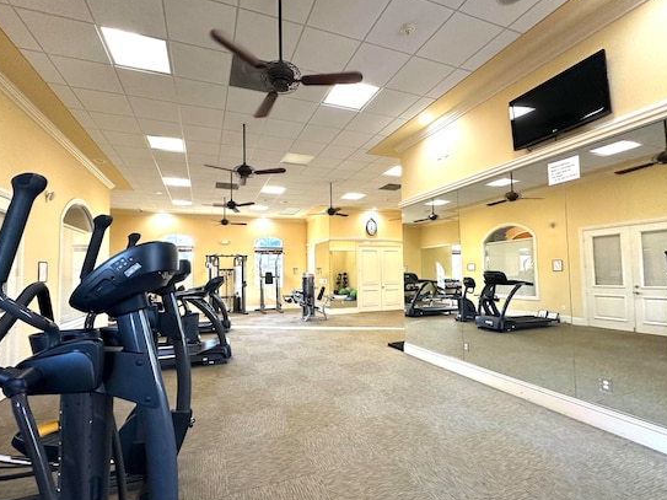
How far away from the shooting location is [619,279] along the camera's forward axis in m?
3.34

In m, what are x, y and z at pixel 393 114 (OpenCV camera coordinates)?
(0.81, -1.84, 4.73)

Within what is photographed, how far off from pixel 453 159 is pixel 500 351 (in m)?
2.63

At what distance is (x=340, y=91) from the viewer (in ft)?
13.5

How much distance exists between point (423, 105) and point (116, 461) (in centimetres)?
466

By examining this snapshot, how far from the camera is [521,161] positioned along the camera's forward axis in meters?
3.73

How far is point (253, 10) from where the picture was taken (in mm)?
2845

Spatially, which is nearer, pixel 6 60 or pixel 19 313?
pixel 19 313

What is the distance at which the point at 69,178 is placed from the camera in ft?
17.3

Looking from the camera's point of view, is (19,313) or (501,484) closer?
(19,313)

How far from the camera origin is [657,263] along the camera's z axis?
302 centimetres

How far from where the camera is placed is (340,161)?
6571 mm

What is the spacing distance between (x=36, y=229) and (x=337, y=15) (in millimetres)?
4468

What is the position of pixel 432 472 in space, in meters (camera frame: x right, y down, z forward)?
(0.66, 1.49, 2.27)

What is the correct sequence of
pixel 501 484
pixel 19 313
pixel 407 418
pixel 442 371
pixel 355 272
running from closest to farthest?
pixel 19 313 < pixel 501 484 < pixel 407 418 < pixel 442 371 < pixel 355 272

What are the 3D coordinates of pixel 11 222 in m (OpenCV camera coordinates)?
(-0.94, -0.08, 0.95)

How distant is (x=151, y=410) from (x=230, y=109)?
13.7 ft

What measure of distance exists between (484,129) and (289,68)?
8.35 ft

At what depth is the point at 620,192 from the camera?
3.21 meters

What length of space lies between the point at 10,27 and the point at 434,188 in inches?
191

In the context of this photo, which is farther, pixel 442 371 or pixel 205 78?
pixel 442 371

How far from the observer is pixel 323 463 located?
2.36 metres

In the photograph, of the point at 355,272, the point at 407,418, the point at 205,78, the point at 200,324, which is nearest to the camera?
the point at 407,418
